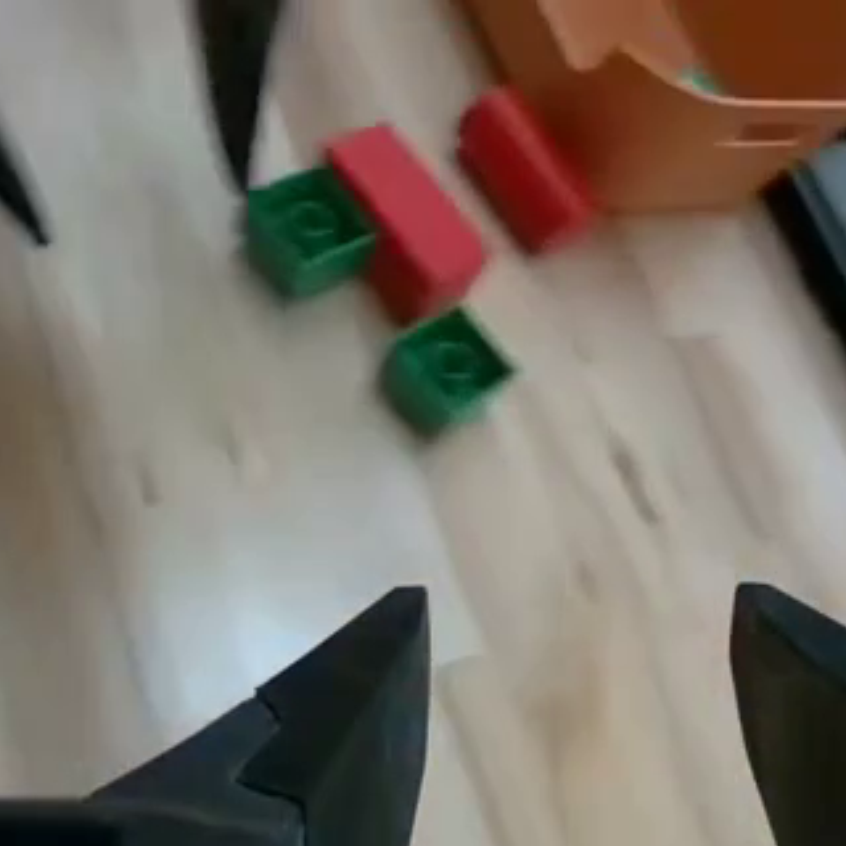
| estimated width of the small green block seen at (307, 226) | 3.8 centimeters. |
| the small green block seen at (307, 226) camera distance | 28.2 centimeters. |
| spatial distance the small green block seen at (307, 226) to the small orange plastic bin seen at (619, 67) | 12.0 centimeters. |
